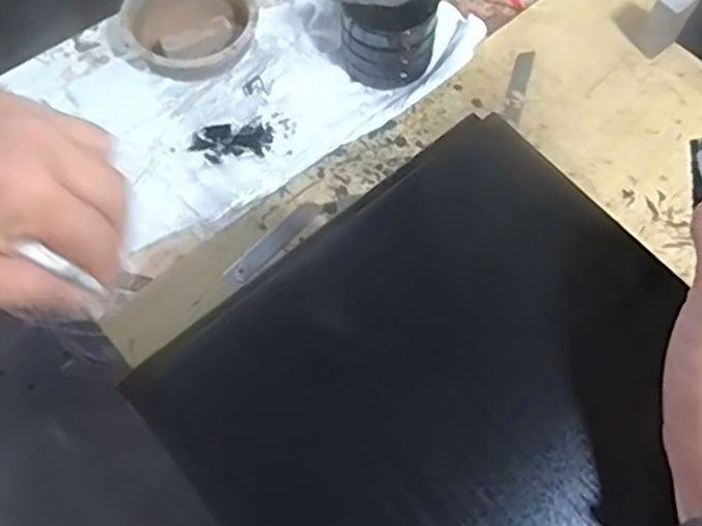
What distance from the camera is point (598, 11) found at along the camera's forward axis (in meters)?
0.741

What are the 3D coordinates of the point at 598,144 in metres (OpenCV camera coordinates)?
(0.237, -0.115, 0.670)

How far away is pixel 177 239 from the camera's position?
647mm

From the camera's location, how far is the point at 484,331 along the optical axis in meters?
0.316

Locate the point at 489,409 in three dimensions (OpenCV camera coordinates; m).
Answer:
(0.058, 0.059, 0.305)

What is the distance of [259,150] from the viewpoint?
2.225ft

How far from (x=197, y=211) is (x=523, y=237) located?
0.401 metres

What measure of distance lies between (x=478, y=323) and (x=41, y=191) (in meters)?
0.184

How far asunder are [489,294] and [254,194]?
37.6 cm

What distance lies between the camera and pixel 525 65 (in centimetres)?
71.2

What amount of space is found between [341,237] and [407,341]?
55 mm

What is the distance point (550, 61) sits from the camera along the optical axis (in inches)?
28.16

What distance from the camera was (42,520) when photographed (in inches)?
57.69

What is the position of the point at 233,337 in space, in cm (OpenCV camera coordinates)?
(-4.8, 3.0, 30.8)

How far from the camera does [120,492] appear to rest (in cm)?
146.9

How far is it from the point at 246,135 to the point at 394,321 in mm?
417

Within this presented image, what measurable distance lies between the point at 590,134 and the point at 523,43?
0.405 ft

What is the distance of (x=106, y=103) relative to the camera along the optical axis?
2.306 feet
